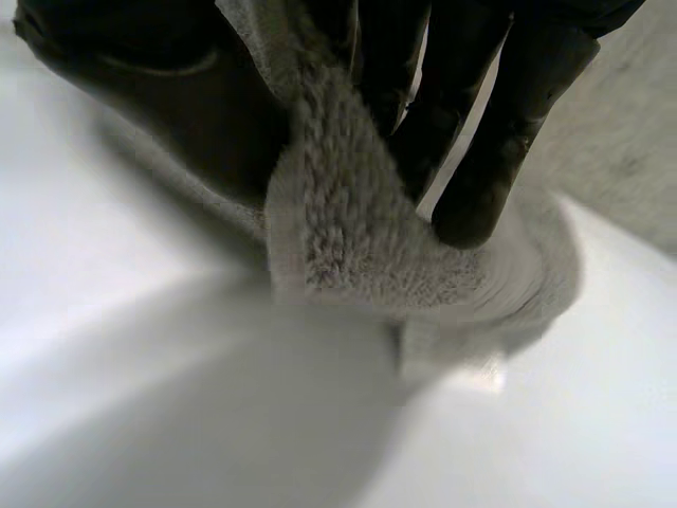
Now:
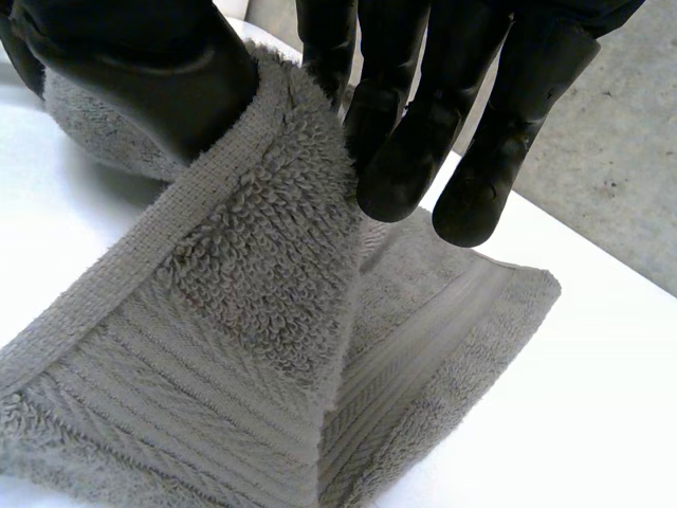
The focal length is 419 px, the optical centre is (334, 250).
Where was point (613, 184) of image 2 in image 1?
[632, 162]
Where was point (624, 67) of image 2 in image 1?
[644, 39]
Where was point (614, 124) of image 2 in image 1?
[633, 99]
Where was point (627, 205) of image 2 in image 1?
[647, 182]
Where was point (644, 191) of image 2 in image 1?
[665, 166]
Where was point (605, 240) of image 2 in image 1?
[624, 219]
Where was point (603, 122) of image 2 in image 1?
[622, 97]
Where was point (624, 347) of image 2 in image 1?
[672, 323]
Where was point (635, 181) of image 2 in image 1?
[655, 157]
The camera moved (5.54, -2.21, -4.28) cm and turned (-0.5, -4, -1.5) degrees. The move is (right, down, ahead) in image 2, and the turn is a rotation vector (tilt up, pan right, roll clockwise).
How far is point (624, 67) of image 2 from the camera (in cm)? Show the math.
Match in image 1: (644, 39)
Lens distortion: small
Corrected for the turn = (644, 39) rotated by (0.5, 4, 1.5) degrees = (699, 31)
Disparity in x = 699 - 624 = 75 px
Pixels from centre = 699 - 334 = 365 px
Depth = (focal length * move right - pixels from centre * move ahead) / disparity = (419 * 5.54 - 365 * (-4.28)) / 75 = (2321.26 - (-1562.2)) / 75 = 3883.46 / 75 = 51.8 cm
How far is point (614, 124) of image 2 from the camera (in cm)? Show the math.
Match in image 1: (633, 99)
Lens distortion: small
Corrected for the turn = (633, 99) rotated by (0.5, 4, 1.5) degrees = (685, 95)
Disparity in x = 685 - 614 = 71 px
Pixels from centre = 685 - 334 = 351 px
Depth = (focal length * move right - pixels from centre * move ahead) / disparity = (419 * 5.54 - 351 * (-4.28)) / 71 = (2321.26 - (-1502.28)) / 71 = 3823.54 / 71 = 53.9 cm
